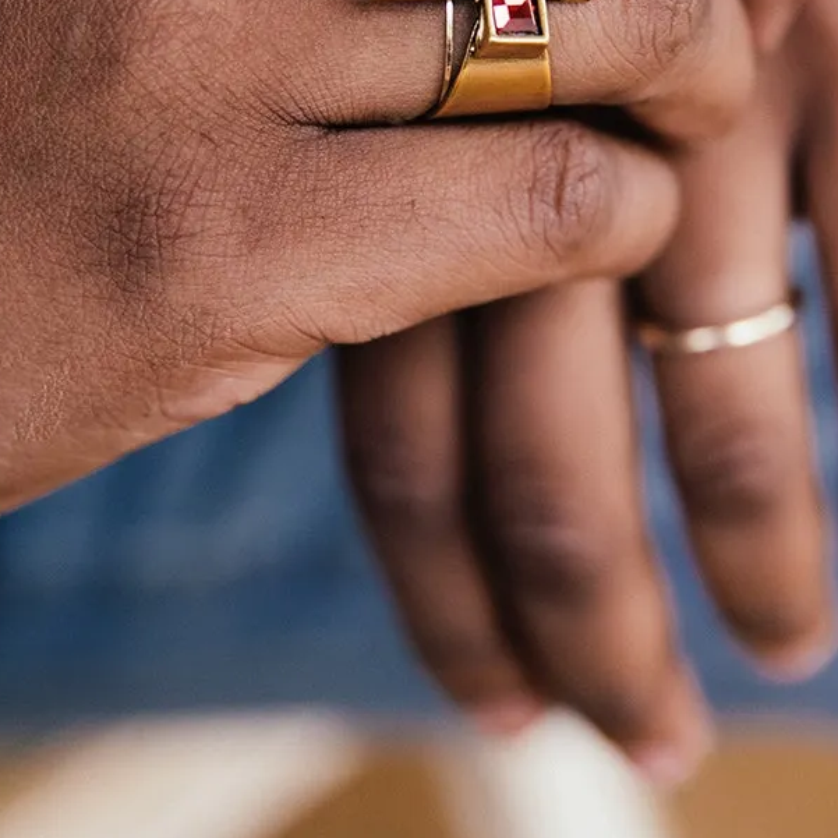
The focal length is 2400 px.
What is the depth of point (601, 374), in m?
0.282
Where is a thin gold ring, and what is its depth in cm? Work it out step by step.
Position in the image: (720, 331)
Edge pixels: (639, 345), (798, 317)
Apparent size = √((798 - 639)² + (345 - 317)²) = 161 px
True size ≈ 2.0 cm
Depth = focal length × true size / apparent size = 2400 × 2.0 / 161 = 29.8 cm
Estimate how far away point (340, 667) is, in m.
0.327
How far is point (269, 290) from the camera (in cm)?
24.1
